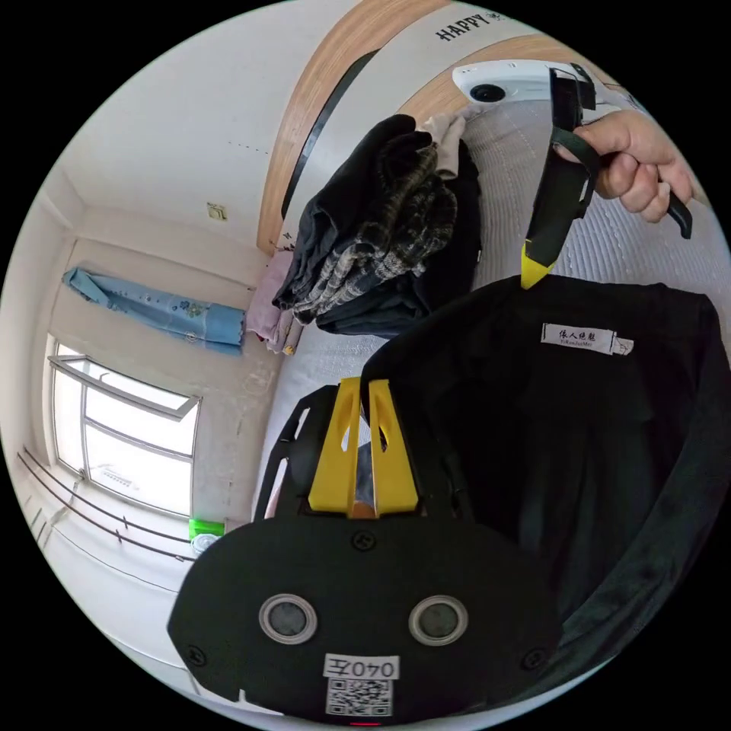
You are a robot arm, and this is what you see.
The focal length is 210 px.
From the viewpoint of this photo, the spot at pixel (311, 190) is 79 centimeters away.
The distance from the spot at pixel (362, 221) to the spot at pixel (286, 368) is 138 centimeters.
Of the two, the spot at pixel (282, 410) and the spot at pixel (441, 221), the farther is the spot at pixel (282, 410).
